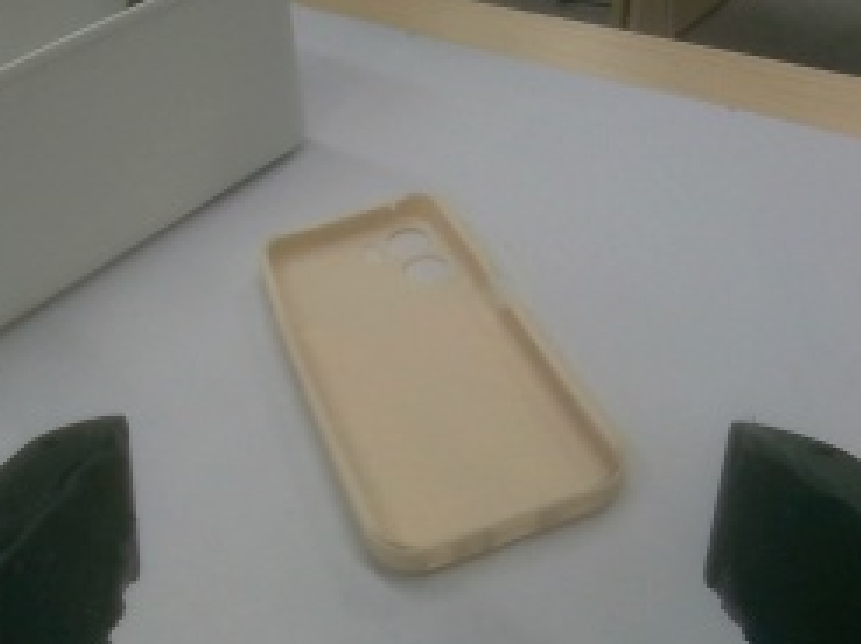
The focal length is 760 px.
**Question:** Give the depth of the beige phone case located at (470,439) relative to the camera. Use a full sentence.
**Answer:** In this image, the depth of the beige phone case located at (470,439) is roughly 246 mm.

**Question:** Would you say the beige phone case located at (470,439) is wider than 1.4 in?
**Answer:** Yes.

